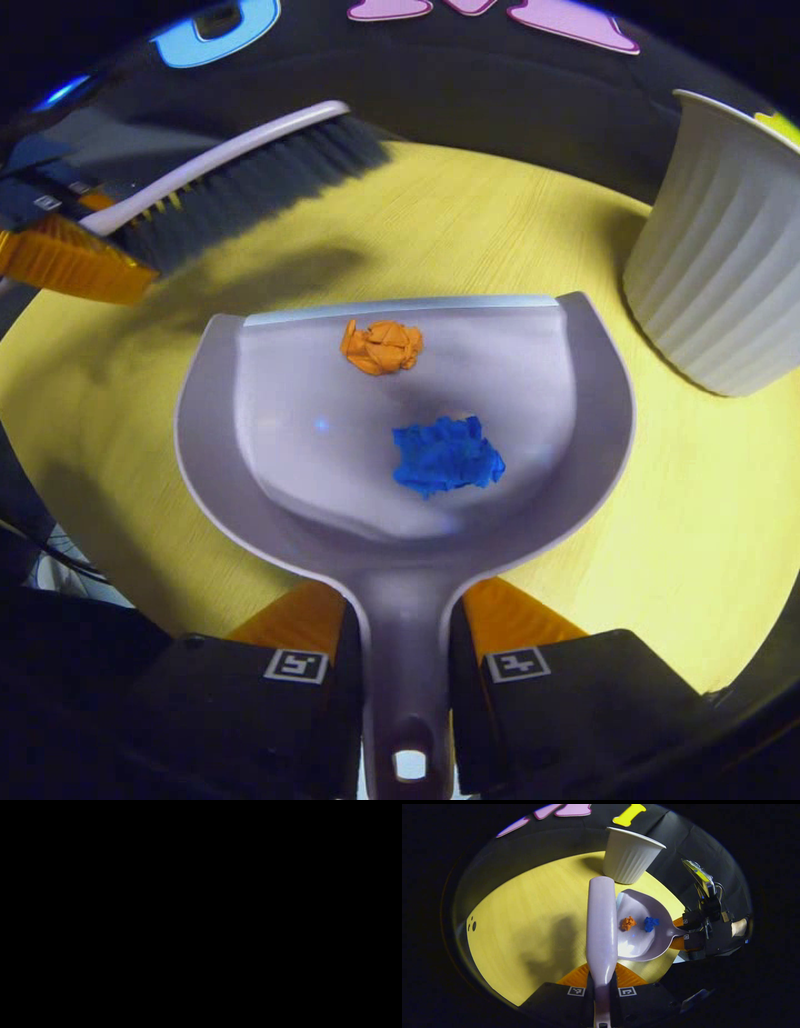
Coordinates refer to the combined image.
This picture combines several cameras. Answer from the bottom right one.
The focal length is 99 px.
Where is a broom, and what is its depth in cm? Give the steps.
Pixel: (602, 928)
Endpoints: (586, 952), (617, 952)
Span in pixels = 617 - 586 = 31 px
Actual span: about 3.5 cm
Depth = focal length * actual span / span in pixels = 99 * 3.5 / 31 = 11.2 cm
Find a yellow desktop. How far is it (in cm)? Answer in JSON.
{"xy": [526, 912], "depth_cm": 21.5}
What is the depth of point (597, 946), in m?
0.10
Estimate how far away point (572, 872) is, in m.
0.31
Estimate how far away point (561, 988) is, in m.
0.06
